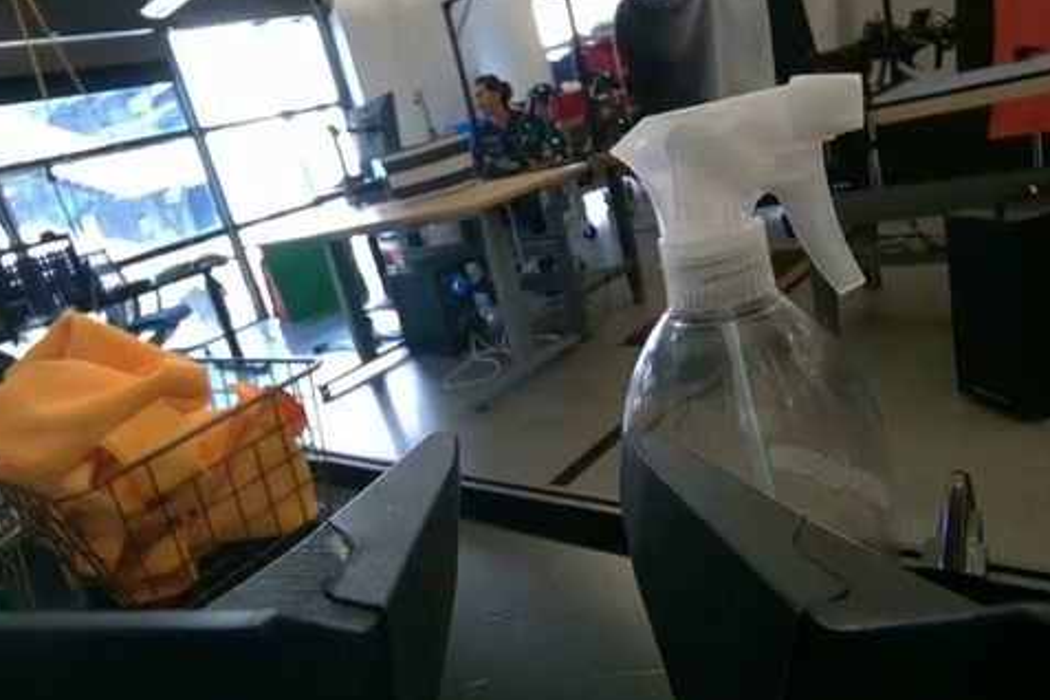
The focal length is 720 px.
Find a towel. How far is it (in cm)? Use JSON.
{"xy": [163, 476], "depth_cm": 47.8}
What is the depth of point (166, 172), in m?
4.71
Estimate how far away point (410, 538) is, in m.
0.07
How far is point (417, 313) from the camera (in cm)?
385.7
